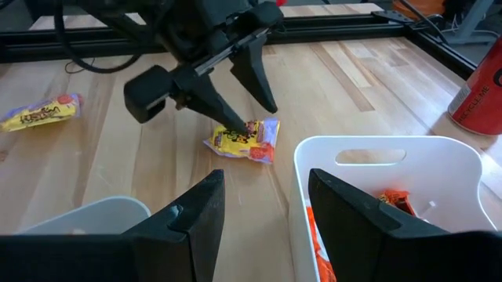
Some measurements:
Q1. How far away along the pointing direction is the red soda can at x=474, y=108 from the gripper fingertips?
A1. Approx. 0.198 meters.

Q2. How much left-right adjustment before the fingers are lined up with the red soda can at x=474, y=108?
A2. Best guess: 0.255 meters to the right.

